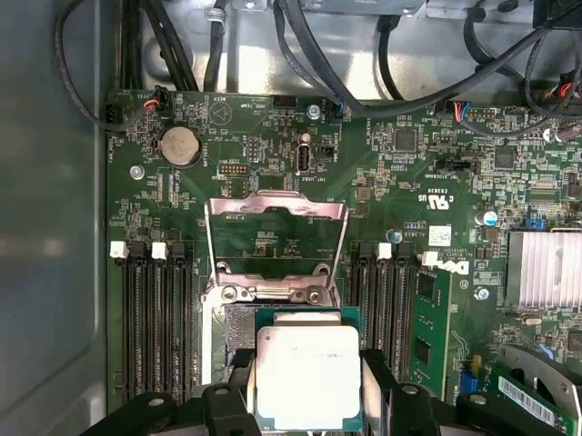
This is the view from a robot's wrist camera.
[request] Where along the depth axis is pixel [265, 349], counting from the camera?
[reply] 151 mm
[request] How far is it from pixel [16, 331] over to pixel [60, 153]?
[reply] 74 mm
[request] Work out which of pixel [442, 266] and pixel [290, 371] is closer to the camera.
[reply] pixel [290, 371]
